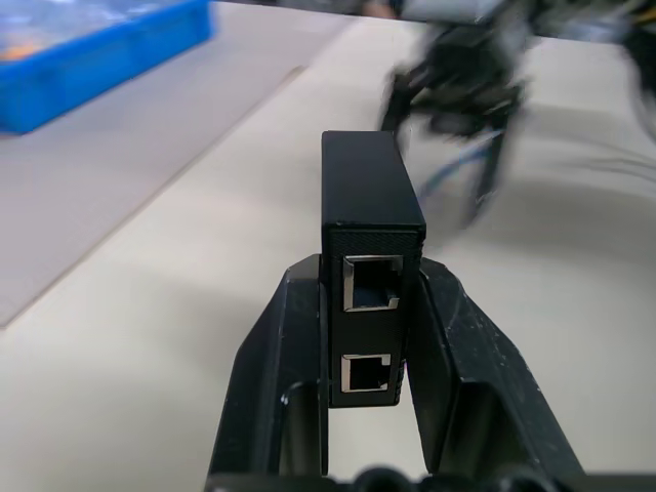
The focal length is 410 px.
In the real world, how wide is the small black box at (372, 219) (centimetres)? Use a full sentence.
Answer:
In reality, the small black box at (372, 219) is 1.9 centimetres wide.
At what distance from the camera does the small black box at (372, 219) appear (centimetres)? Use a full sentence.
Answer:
Seen from the camera, the small black box at (372, 219) lies at a depth of 7.4 centimetres.
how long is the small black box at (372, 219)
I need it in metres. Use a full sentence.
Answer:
The length of the small black box at (372, 219) is about 0.067 metres.
